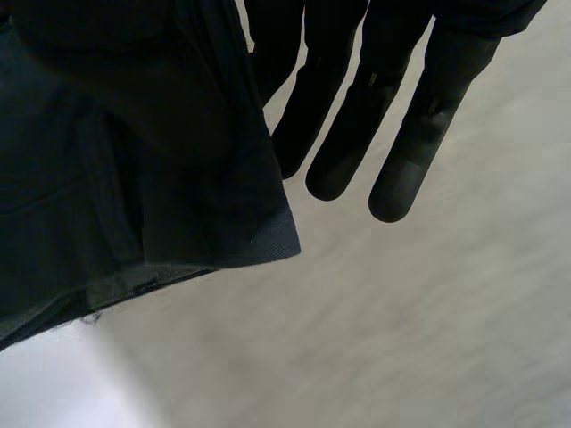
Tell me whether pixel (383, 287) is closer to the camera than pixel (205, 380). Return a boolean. true
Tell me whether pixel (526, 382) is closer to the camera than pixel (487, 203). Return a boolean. false
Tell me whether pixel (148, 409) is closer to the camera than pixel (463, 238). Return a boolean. false
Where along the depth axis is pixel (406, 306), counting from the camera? Its depth is about 415 millimetres.
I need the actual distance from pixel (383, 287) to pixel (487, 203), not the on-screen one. Approximately 145 millimetres.
